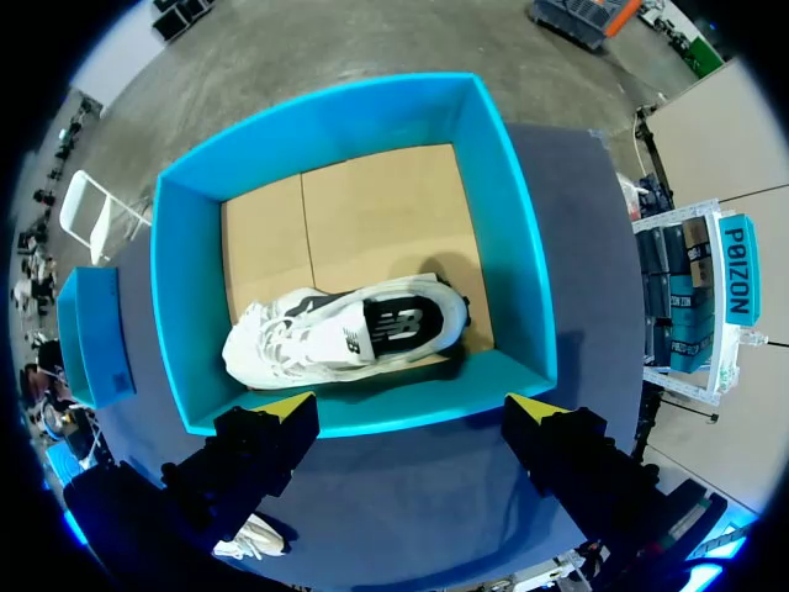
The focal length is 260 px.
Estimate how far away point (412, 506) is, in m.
0.328
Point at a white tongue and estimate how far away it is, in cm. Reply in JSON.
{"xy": [338, 342], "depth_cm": 22.2}
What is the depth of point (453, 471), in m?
0.327
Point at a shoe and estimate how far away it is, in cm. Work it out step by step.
Position in the image: (308, 338)
Opposite edges: (340, 294), (350, 380)
Apparent size = √((350 - 340)² + (380 - 294)²) = 87 px
Real size ≈ 8.0 cm
Depth = focal length × real size / apparent size = 260 × 8.0 / 87 = 23.9 cm
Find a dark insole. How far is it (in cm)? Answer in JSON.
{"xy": [401, 323], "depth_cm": 27.2}
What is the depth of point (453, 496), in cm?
32.9
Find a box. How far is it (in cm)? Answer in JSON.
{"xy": [376, 116], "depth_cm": 22.6}
